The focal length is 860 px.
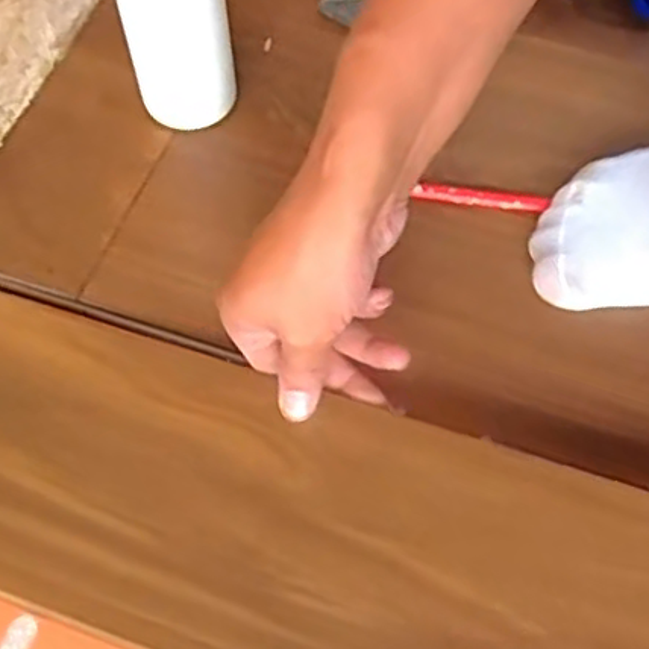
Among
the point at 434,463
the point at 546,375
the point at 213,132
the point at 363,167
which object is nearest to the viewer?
the point at 363,167

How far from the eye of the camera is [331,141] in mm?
387

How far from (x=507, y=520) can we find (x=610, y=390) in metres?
0.120

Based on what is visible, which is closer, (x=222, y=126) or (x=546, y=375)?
(x=546, y=375)

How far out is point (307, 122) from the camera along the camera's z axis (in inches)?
23.07

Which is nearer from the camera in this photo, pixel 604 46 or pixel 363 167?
pixel 363 167

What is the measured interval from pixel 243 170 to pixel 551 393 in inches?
9.49

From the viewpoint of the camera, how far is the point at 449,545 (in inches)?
16.42

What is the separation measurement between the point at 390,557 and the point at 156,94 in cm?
33.2

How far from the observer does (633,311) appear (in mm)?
515

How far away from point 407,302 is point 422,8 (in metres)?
0.185

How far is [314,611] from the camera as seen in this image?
1.327 ft

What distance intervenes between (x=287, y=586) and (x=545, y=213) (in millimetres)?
273

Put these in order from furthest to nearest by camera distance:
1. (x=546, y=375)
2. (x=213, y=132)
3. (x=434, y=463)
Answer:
(x=213, y=132) → (x=546, y=375) → (x=434, y=463)

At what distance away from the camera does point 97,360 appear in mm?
485

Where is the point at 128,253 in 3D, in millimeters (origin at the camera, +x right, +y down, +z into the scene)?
(-119, -42, 534)

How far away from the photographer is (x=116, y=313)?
510mm

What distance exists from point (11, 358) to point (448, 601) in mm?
273

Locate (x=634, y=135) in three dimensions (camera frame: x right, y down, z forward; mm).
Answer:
(212, -128, 585)

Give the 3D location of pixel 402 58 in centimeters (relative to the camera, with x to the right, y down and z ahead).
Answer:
(3.5, -11.6, 38.1)

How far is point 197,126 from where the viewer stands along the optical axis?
22.72 inches

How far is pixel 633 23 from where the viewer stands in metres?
0.635
